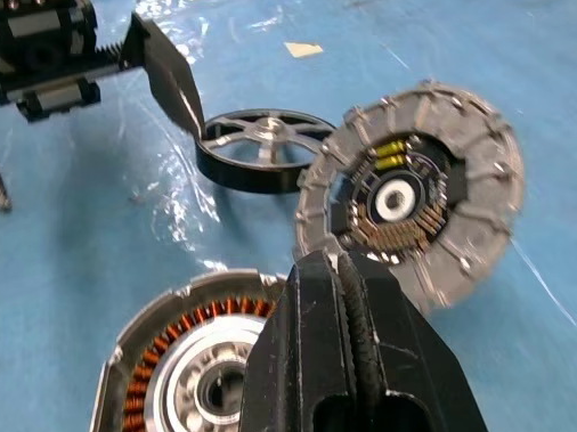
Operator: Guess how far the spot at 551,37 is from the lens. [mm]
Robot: Depth: 335 mm.
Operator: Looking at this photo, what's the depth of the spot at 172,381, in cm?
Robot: About 16.4 cm from the camera.
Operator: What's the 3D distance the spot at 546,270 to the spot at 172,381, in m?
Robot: Close to 0.171 m.
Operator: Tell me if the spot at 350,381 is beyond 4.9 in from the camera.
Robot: No
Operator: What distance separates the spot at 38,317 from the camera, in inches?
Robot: Looks like 8.6 in.
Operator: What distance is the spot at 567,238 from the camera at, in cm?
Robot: The camera is 22.0 cm from the spot at 567,238.
